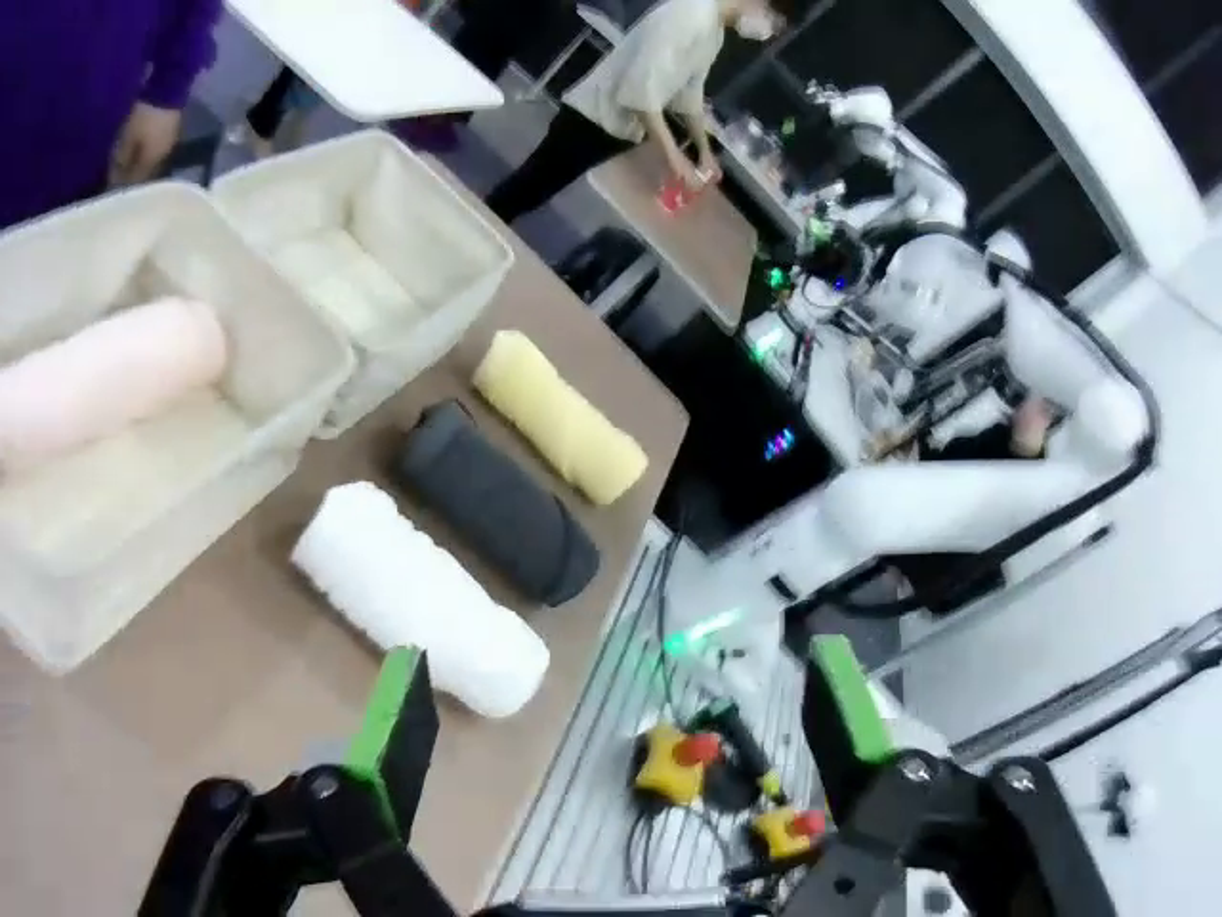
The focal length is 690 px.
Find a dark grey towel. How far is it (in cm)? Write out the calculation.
Pixel: (516, 524)
Edges: (413, 428), (581, 589)
Size in the image = √((581 − 413)² + (589 − 428)²) = 233 px
Actual size ≈ 20.5 cm
Depth = focal length × actual size ÷ size in the image = 690 × 20.5 ÷ 233 = 60.7 cm
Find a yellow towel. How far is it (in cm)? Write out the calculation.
Pixel: (596, 457)
Edges: (487, 352), (628, 488)
Size in the image = √((628 − 487)² + (488 − 352)²) = 196 px
Actual size ≈ 21.2 cm
Depth = focal length × actual size ÷ size in the image = 690 × 21.2 ÷ 196 = 74.6 cm
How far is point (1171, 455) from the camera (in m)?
2.356
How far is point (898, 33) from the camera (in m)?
3.078
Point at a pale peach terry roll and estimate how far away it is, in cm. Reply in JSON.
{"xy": [125, 367], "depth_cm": 38.0}
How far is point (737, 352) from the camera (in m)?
1.889
